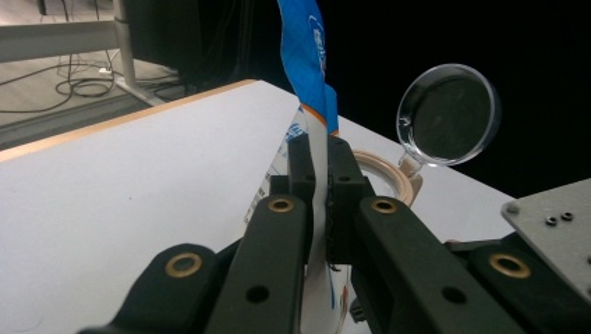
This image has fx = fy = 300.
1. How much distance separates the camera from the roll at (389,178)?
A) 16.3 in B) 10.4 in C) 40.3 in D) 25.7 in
B) 10.4 in
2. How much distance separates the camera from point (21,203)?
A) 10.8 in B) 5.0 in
A) 10.8 in
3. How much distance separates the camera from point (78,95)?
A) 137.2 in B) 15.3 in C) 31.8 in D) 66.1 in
D) 66.1 in
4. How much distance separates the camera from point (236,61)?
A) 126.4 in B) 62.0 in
B) 62.0 in
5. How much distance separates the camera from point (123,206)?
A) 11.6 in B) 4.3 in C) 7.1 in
A) 11.6 in
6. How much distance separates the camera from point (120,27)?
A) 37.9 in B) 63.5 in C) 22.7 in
B) 63.5 in
